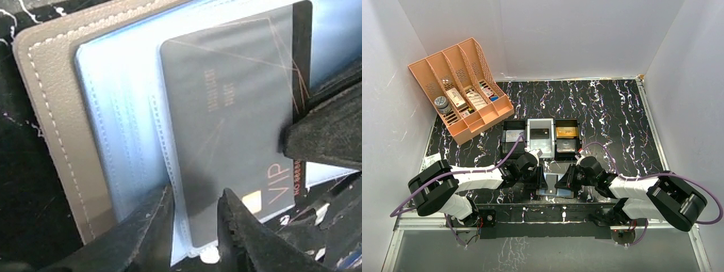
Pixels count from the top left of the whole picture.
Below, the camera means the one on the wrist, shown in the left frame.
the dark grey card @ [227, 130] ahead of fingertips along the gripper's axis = 0.5 inches
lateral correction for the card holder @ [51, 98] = left
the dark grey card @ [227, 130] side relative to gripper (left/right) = right
